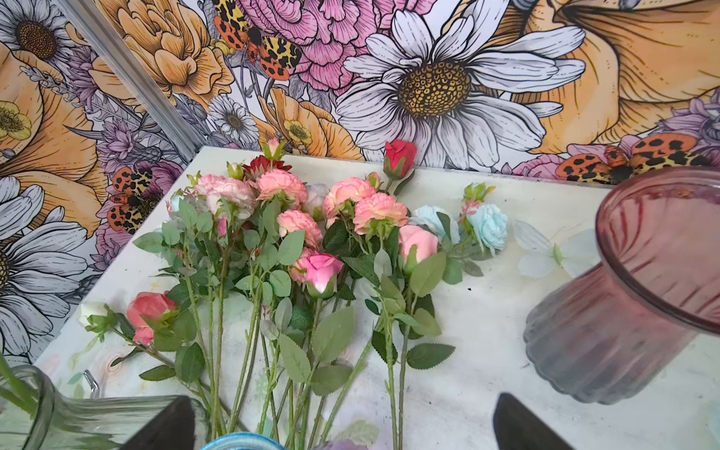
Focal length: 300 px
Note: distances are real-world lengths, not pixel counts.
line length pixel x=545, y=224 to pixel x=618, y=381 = 22.4 centimeters.
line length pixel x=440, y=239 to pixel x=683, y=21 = 29.2 centimeters.
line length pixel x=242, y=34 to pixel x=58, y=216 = 48.7 centimeters.
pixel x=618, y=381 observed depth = 25.4 centimeters.
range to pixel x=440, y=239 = 39.4 centimeters.
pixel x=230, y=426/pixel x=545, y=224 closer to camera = Pixel x=230, y=426.
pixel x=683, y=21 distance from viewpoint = 30.7 centimeters.
